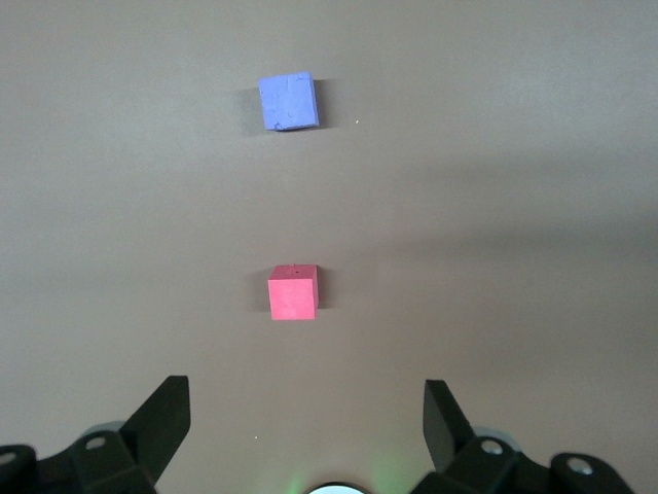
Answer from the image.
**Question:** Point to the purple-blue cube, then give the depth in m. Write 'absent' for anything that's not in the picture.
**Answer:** (288, 100), 0.465 m

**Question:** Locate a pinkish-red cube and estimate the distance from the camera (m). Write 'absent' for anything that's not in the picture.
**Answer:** (294, 294), 0.536 m

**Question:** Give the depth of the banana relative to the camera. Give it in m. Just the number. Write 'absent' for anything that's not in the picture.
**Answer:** absent

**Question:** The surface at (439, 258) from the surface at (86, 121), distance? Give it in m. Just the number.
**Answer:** 0.526

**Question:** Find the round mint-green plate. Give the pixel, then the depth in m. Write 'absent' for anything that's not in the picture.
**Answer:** absent

